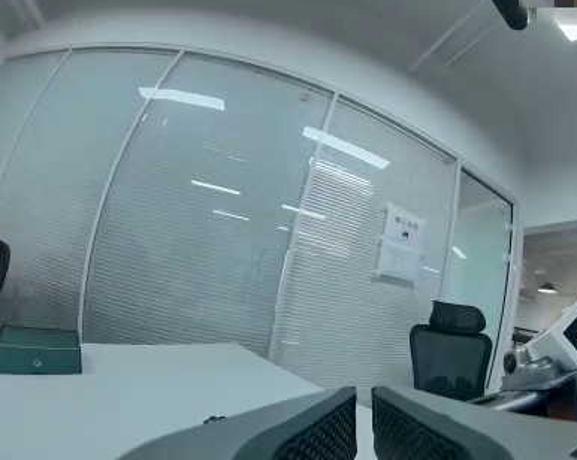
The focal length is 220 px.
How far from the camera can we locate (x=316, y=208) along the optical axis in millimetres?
1279

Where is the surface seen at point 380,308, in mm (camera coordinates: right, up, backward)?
(536, -464, -1209)

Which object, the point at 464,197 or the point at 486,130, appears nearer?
the point at 464,197

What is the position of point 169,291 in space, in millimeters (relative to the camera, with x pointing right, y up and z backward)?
(-609, -284, -1118)

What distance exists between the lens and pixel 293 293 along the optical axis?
117.8cm

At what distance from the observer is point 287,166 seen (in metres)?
1.307

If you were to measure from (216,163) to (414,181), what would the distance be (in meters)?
1.234

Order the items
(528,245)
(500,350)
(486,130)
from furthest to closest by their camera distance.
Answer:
(528,245), (486,130), (500,350)

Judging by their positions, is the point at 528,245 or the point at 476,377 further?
the point at 528,245

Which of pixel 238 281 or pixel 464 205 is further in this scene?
pixel 464 205

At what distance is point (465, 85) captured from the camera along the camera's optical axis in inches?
65.97

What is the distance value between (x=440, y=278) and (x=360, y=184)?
855 millimetres

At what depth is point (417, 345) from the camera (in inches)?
34.51

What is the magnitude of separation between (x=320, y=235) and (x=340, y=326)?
1.734 feet

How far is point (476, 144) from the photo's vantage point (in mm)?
1586

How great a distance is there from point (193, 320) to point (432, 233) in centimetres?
155.4

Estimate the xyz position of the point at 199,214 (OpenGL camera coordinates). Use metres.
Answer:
(-0.454, 0.087, -1.206)

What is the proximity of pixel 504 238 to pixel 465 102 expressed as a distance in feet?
4.556

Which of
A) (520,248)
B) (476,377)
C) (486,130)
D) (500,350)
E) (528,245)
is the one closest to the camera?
(476,377)

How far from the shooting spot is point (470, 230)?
1.436 meters

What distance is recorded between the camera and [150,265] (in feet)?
3.712

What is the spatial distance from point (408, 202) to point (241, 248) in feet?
3.518

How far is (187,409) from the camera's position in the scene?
0.431m
